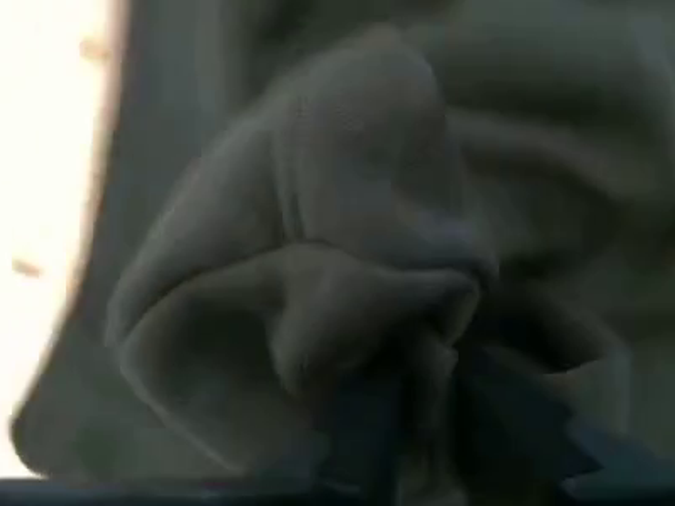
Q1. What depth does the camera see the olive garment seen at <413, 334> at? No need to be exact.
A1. 0.09 m, roughly.

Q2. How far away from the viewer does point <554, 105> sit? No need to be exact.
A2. 0.12 m or so.

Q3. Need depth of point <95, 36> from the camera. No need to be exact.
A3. About 0.24 m.

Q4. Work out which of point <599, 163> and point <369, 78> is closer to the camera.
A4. Looks like point <369, 78>.

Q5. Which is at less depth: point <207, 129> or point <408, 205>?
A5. point <408, 205>

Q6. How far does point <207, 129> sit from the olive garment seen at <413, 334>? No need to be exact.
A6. Close to 0.13 m.

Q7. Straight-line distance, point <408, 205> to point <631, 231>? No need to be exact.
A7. ~0.06 m

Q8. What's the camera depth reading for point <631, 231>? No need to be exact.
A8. I'd estimate 0.13 m.

